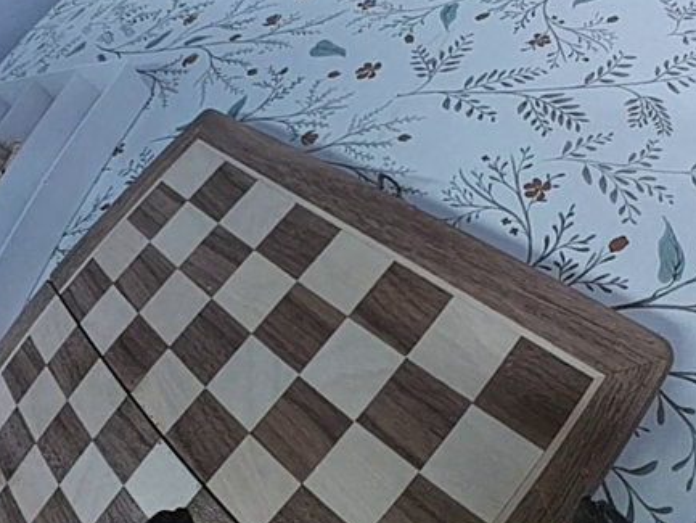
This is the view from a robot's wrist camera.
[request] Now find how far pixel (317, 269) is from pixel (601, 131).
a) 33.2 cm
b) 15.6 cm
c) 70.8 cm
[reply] b
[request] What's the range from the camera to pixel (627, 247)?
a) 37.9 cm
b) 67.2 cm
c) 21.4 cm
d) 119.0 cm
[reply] c
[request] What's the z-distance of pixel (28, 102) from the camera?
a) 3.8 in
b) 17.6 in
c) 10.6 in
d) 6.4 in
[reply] b
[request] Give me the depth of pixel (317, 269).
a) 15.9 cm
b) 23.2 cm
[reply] b
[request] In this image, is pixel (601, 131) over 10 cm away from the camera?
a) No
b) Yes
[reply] b
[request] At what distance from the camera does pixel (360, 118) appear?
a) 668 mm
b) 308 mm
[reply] b
